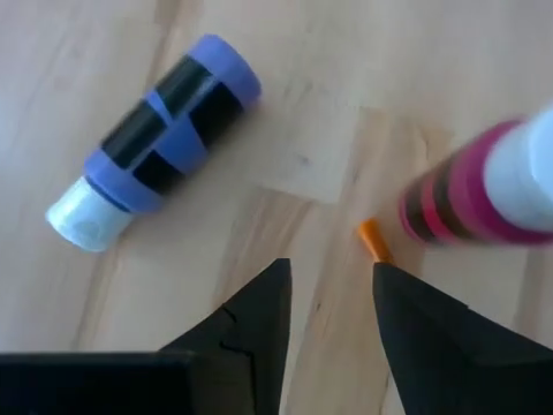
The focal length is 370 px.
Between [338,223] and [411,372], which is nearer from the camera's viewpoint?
[411,372]

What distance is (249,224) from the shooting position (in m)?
0.170

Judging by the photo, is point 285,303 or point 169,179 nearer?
point 285,303

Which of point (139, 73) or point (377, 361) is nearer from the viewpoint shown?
point (377, 361)

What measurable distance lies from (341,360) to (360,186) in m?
0.077

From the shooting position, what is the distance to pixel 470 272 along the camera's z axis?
0.159 meters

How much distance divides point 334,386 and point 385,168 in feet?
0.323

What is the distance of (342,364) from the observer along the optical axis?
159 mm

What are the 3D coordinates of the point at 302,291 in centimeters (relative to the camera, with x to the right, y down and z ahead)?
(1.2, 3.7, 16.4)

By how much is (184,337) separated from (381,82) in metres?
0.148

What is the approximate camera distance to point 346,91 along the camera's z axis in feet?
0.566

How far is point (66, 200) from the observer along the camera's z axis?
0.482 feet

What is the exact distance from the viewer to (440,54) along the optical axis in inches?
6.71

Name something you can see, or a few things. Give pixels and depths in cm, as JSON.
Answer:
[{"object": "upright magenta bottle", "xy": [539, 173], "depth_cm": 6.7}, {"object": "paintbrush", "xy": [375, 240], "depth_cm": 16.1}]

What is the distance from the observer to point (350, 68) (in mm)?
174

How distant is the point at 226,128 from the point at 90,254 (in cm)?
8.5

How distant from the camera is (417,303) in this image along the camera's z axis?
7.5cm

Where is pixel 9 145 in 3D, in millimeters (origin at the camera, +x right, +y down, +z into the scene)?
(-126, -29, 184)
